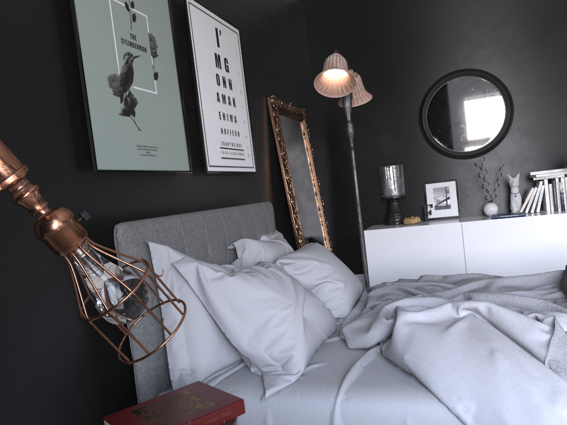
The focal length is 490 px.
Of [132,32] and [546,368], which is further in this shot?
[132,32]

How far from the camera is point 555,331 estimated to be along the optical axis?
5.67ft

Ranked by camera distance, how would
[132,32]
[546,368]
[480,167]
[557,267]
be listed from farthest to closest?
[480,167]
[557,267]
[132,32]
[546,368]

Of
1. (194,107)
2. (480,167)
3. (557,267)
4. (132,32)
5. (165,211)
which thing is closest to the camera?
(132,32)

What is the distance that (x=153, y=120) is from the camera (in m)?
2.48

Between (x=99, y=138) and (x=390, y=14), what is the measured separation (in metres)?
4.17

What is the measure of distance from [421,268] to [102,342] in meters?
3.43

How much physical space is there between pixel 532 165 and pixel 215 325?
13.5ft

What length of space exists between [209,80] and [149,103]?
0.73 meters

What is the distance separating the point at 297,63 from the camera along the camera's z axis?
5.14 metres

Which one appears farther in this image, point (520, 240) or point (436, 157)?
point (436, 157)

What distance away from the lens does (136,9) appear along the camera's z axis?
2.43 metres

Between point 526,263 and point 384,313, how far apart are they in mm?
2829

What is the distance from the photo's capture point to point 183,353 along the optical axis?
2056mm

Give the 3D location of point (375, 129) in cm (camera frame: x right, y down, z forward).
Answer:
(102, -103, 544)

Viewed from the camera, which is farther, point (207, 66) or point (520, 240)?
point (520, 240)

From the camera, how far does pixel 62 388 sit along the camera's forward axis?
1.84 metres

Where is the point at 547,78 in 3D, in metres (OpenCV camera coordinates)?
(2.61, -1.42, 4.84)

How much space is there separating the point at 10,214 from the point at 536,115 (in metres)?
4.83

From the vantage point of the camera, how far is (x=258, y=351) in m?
2.05

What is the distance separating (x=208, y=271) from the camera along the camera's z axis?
2131 millimetres

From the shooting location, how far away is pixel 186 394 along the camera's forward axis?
1.62 meters

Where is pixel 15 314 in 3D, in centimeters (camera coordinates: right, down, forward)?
(-92, 32, 168)
